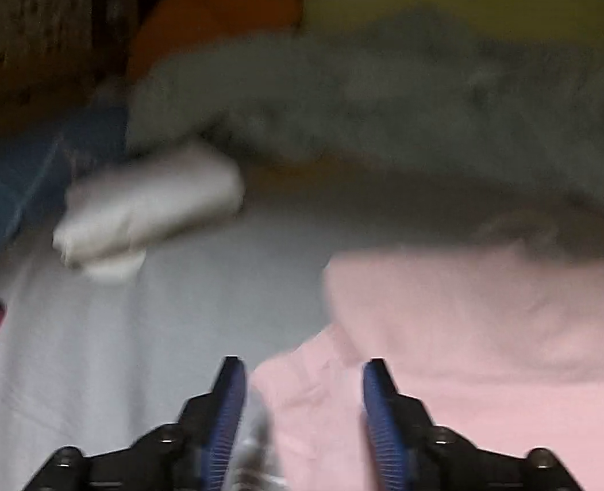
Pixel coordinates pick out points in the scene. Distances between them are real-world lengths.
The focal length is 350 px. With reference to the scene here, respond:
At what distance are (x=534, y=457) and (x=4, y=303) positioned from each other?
346mm

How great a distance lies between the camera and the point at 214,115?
494 mm

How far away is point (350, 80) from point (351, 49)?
0.358 ft

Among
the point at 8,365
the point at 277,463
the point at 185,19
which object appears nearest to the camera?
the point at 277,463

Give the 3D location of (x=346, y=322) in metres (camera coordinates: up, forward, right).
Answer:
(-0.045, 0.203, 0.026)

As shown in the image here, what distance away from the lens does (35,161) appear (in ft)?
1.17

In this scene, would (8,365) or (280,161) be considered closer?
(8,365)

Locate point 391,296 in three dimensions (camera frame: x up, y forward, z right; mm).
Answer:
(-33, 225, 58)

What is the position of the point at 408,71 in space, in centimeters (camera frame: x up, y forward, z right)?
(30.4, 53.9, 18.3)

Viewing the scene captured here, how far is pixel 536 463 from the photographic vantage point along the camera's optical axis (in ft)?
0.19

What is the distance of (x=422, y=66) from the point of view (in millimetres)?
543

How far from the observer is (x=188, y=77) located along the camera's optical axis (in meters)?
0.52

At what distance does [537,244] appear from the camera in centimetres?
32.5

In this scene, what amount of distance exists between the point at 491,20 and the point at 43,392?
45.33 inches

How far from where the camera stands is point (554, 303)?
23.0 cm

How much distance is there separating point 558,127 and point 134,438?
2.102 feet

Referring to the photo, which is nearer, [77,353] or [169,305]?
[77,353]

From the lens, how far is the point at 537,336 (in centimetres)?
19.9

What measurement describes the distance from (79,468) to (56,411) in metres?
0.13

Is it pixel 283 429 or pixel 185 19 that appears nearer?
pixel 283 429

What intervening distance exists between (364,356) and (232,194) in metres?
0.20

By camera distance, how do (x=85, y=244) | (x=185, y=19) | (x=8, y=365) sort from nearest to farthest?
(x=8, y=365) < (x=85, y=244) < (x=185, y=19)

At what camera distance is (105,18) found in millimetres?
781
